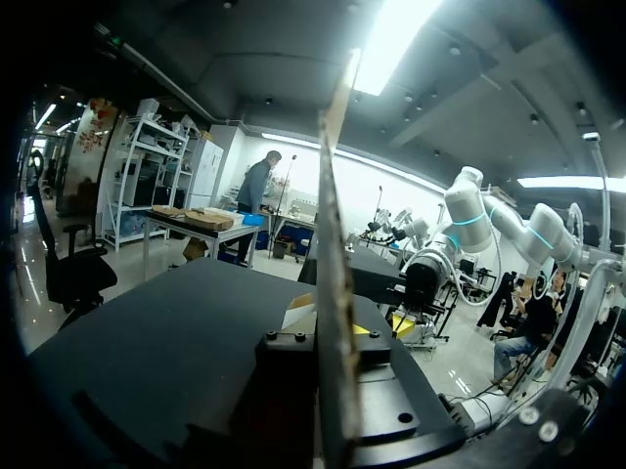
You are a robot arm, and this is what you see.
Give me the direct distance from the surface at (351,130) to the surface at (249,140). about 8.2 ft
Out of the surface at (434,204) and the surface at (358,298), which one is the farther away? the surface at (434,204)
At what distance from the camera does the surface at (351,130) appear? about 13.6 ft
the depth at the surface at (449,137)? about 10.2 ft
